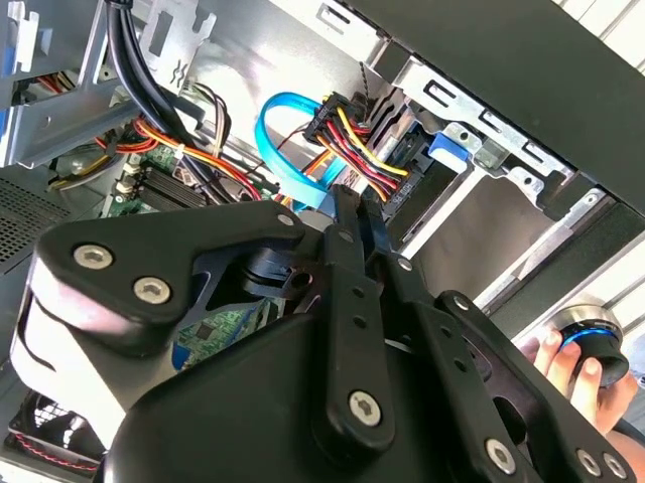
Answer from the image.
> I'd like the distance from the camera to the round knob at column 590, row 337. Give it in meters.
around 0.37 meters
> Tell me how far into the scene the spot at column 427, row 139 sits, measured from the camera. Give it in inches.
around 7 inches
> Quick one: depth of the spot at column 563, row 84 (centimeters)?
around 14 centimeters
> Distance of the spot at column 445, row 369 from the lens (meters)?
around 0.08 meters
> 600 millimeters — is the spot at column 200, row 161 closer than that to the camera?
yes
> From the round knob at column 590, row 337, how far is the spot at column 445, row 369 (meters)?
around 0.38 meters
